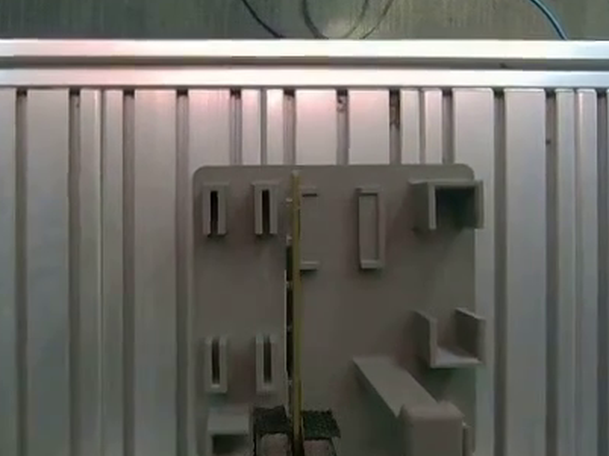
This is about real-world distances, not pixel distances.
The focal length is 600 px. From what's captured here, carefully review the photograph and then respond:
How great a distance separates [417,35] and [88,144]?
1.032 metres

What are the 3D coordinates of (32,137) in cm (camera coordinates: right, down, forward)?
(-20.1, -6.7, 42.6)

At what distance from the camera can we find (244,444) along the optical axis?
0.419 meters

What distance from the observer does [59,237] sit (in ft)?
1.412

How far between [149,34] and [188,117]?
904 millimetres

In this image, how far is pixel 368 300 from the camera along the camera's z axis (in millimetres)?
448

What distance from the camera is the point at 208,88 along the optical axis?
1.451 feet

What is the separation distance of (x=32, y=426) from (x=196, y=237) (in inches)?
7.32

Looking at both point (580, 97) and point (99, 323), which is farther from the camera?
point (580, 97)

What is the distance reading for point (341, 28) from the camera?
129.2cm

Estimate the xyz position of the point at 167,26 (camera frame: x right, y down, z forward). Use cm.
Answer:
(-29.2, -43.1, 124.8)

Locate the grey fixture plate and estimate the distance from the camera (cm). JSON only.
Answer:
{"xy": [377, 290], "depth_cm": 44.8}

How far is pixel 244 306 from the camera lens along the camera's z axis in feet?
1.440

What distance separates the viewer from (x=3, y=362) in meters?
0.428

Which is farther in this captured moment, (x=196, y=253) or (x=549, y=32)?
(x=549, y=32)

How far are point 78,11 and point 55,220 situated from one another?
967 mm

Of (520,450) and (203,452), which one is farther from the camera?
(520,450)

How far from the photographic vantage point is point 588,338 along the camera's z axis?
0.474 m
